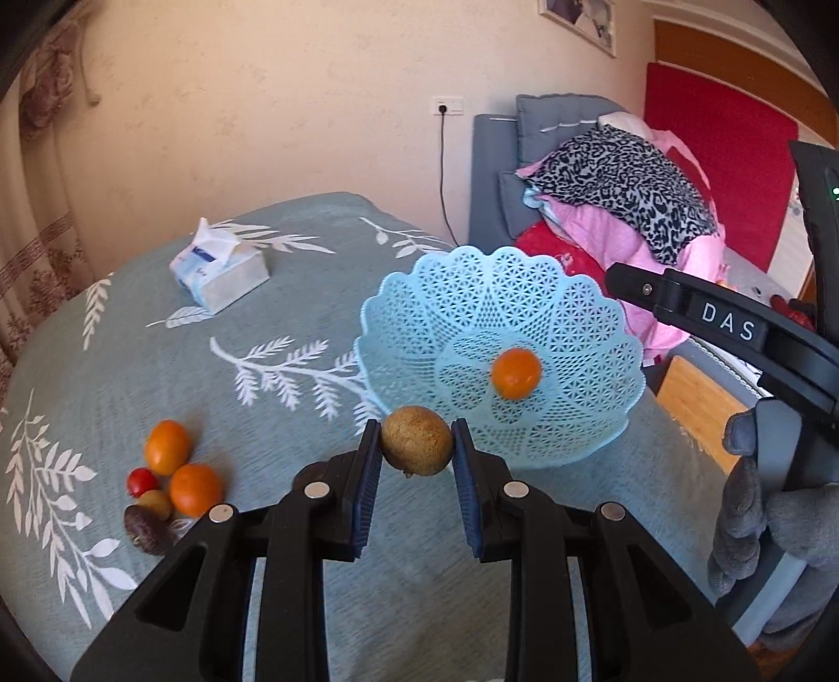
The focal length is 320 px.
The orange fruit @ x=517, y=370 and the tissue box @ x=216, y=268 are 32.3 centimeters apart.
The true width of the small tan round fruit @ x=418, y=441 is 2.5 centimeters.
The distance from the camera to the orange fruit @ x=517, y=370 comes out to 22.0 centimeters.
